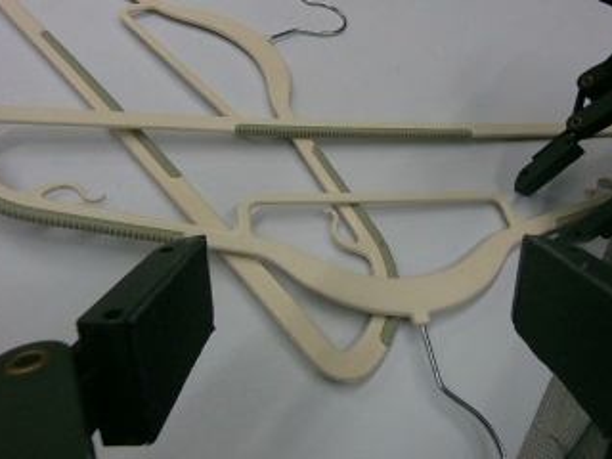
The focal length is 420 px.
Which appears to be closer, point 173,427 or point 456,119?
point 173,427

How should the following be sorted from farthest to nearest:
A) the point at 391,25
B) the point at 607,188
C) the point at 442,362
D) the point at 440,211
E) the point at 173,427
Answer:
the point at 391,25, the point at 607,188, the point at 440,211, the point at 442,362, the point at 173,427

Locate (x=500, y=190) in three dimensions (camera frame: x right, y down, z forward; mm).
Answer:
(120, -24, 250)

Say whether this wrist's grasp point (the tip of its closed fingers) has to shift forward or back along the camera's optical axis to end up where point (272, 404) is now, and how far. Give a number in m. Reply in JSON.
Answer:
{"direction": "forward", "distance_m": 0.052}

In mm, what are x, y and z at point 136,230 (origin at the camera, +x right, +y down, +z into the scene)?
(-76, 0, 192)

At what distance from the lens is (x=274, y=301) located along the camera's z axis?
0.185 m

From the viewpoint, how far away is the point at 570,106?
0.308m

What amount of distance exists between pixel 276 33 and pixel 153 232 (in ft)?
0.645

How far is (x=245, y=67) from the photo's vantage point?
11.18 inches

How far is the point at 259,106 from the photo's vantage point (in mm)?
264

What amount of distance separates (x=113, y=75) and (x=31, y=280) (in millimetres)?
142

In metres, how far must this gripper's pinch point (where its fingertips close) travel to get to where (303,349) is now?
0.077

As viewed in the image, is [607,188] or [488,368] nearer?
[488,368]

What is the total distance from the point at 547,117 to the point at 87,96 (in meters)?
0.311

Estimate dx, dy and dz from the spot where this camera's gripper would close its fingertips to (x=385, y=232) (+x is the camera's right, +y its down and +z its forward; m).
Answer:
(0.026, -0.006, 0.107)

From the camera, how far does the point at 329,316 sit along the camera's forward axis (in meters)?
0.189

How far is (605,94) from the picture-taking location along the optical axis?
20.7 cm

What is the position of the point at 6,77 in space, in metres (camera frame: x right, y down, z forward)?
(-0.173, -0.088, 0.251)

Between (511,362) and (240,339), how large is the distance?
0.125 m

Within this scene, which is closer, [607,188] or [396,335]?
[396,335]

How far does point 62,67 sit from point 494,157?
27.5 centimetres

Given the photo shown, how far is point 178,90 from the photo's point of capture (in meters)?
0.263

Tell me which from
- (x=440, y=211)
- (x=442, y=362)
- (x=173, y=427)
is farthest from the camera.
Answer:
(x=440, y=211)

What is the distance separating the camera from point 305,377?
17.2cm

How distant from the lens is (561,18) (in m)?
0.383

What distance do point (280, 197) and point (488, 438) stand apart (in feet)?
0.482

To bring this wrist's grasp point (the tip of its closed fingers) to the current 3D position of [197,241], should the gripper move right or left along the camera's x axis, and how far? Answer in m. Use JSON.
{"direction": "left", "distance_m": 0.041}
